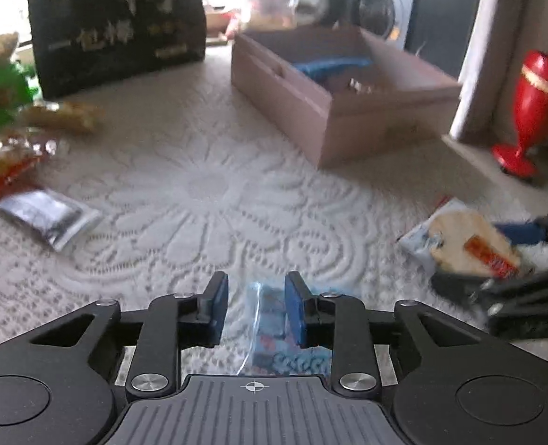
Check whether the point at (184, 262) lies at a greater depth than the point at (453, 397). yep
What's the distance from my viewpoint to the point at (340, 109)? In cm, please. roughly 26.9 cm
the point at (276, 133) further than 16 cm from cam yep
